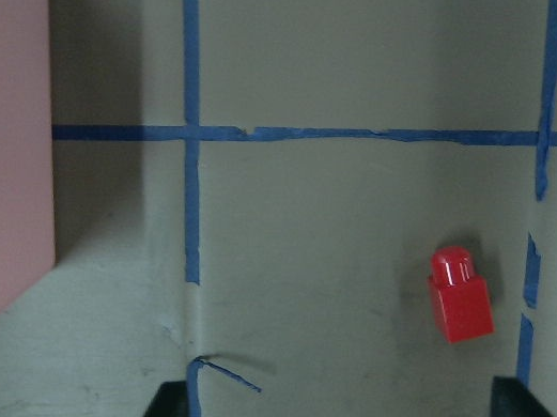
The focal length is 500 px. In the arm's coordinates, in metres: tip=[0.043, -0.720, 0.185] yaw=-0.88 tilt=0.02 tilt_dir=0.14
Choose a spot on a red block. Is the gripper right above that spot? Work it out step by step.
Red block: at (459, 291)
Going straight down, the gripper lands at: (315, 269)
Error right in the image ≈ 0.090 m
Error up in the image ≈ -0.010 m
Image right, in the arm's axes = (cos(yaw), sin(yaw)) = (cos(-0.88), sin(-0.88)) = (0.637, -0.771)
Image up, in the arm's axes = (-sin(yaw), cos(yaw)) = (0.771, 0.637)
Move = error right × image right + error up × image up = 0.090 × (0.637, -0.771) + (-0.010) × (0.771, 0.637) = (0.050, -0.076) m
New position = tip + move = (0.043, -0.720) + (0.050, -0.076) = (0.093, -0.796) m
Distance to move = √(0.050² + (-0.076)²) = 0.091 m
Lined up (within 0.02 m)? 0.091 ≥ 0.02, so no
